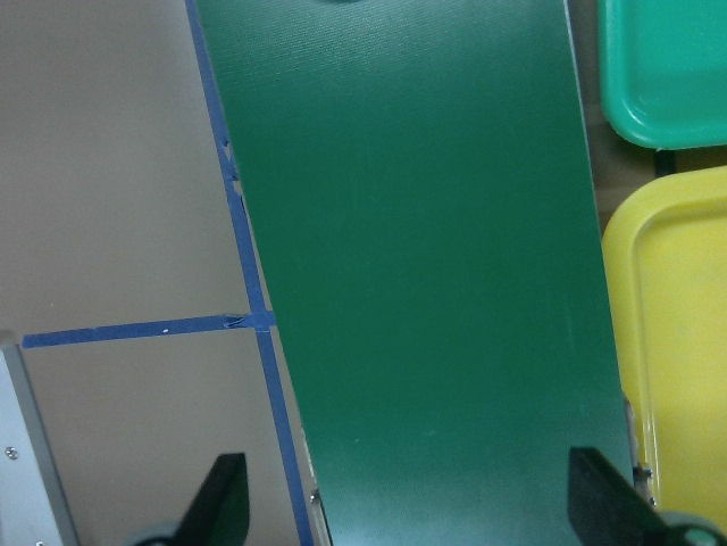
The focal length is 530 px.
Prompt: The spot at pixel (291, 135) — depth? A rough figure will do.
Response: About 9 inches

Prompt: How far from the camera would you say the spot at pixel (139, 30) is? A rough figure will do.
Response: About 12 inches

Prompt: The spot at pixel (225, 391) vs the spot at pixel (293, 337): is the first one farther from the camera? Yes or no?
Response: Yes

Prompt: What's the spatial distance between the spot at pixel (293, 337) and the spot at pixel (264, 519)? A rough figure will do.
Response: About 7 inches

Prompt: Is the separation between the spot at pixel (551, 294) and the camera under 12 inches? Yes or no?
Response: Yes

